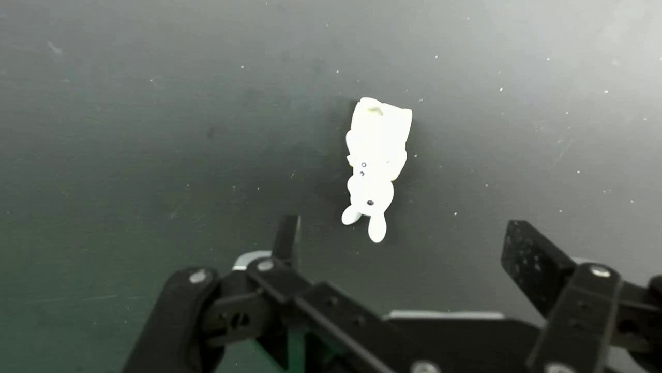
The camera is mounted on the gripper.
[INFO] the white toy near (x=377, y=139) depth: 10.1 inches.
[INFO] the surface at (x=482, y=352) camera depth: 3.3 inches.
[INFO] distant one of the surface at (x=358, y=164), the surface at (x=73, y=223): The surface at (x=73, y=223).
